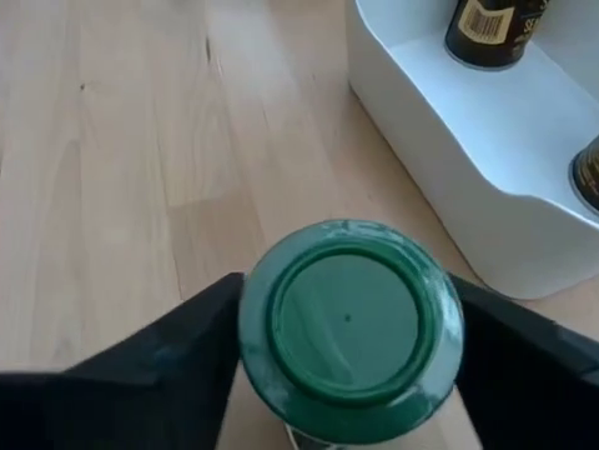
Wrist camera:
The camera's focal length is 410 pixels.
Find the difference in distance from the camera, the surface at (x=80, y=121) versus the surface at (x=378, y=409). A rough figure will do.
19 centimeters

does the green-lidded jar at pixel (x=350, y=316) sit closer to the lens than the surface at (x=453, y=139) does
Yes

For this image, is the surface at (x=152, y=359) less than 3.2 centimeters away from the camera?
No

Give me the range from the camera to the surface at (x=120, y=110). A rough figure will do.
26 centimeters

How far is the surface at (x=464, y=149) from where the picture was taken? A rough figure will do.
16 centimeters

